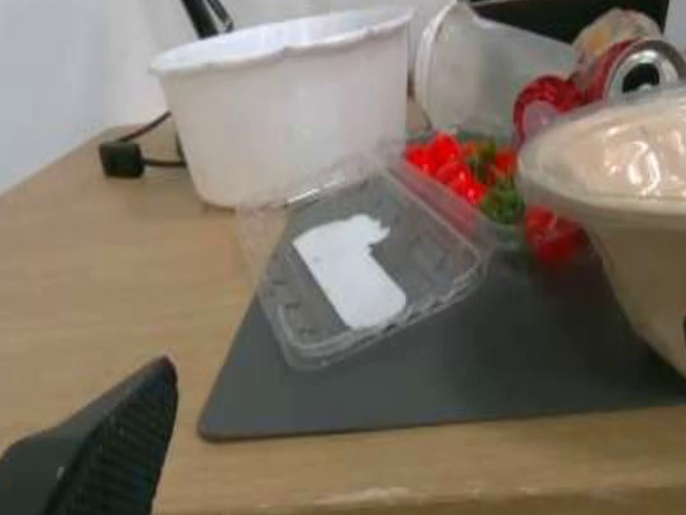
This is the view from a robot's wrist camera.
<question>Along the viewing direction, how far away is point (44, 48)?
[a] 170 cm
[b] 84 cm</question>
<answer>[b] 84 cm</answer>
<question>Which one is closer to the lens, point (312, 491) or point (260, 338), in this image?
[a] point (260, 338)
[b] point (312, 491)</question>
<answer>[b] point (312, 491)</answer>
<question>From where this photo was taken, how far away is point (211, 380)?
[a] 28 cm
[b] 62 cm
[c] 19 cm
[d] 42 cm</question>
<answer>[a] 28 cm</answer>
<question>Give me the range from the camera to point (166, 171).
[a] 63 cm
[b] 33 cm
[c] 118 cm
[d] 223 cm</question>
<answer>[a] 63 cm</answer>
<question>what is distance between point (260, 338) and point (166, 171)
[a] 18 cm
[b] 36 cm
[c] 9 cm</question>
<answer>[b] 36 cm</answer>
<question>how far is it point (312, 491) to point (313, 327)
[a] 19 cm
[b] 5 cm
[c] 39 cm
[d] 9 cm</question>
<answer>[d] 9 cm</answer>
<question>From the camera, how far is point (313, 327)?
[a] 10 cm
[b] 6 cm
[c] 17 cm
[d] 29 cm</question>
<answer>[d] 29 cm</answer>
